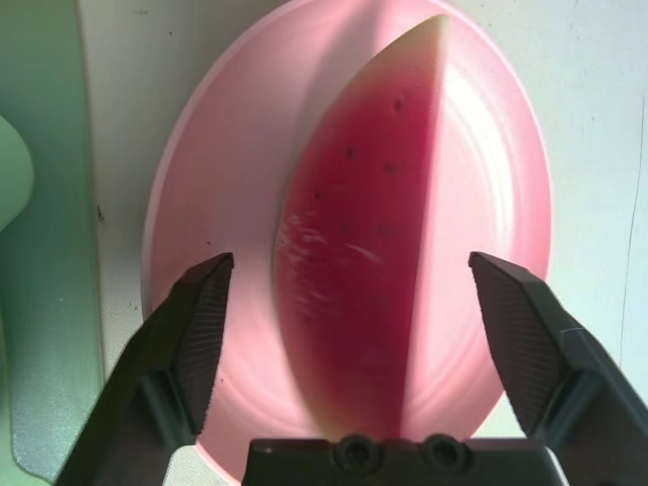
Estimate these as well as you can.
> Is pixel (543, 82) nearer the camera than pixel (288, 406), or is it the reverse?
Pixel (288, 406).
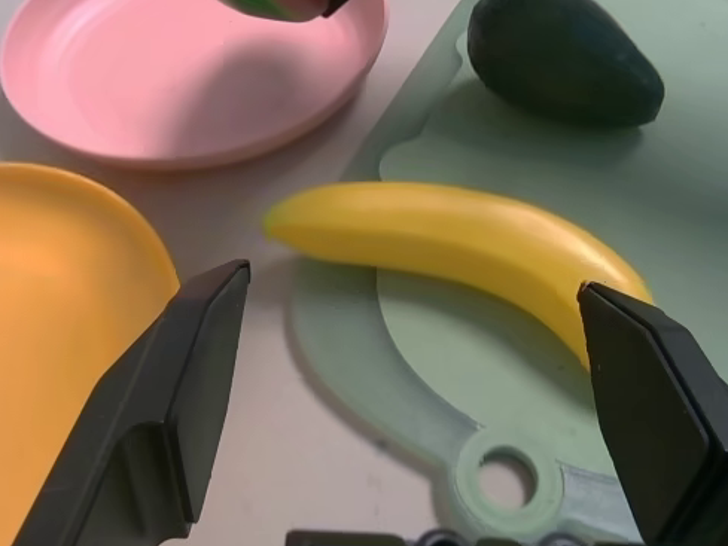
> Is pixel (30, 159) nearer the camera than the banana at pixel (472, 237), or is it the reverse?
The banana at pixel (472, 237).
